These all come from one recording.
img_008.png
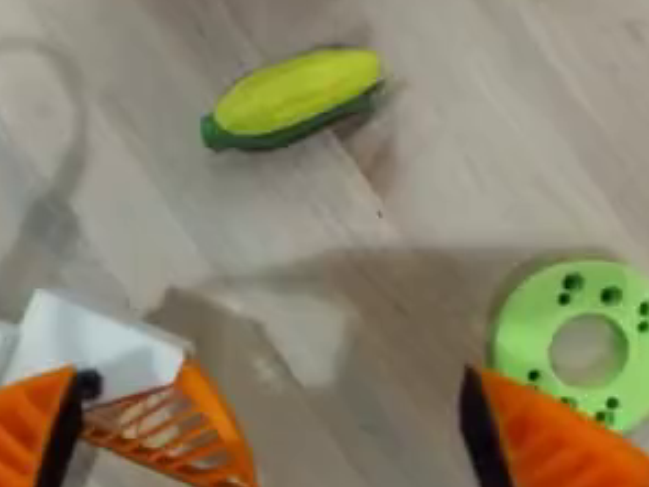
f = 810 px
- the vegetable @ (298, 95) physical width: 38 millimeters
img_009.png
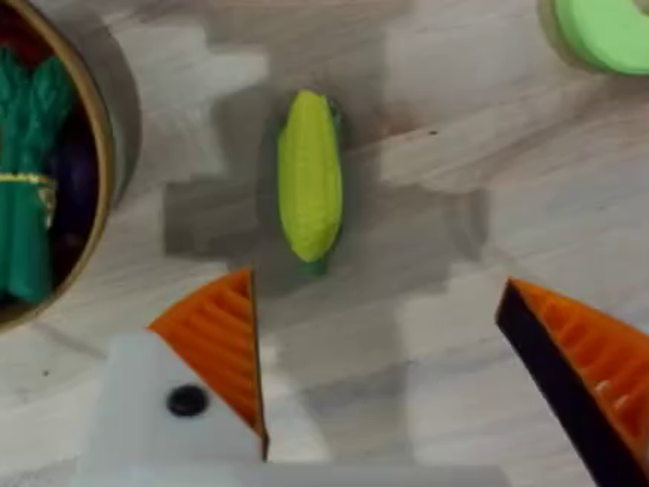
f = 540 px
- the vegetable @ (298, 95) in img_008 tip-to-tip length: 95 millimeters
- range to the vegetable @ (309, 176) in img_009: 271 millimeters
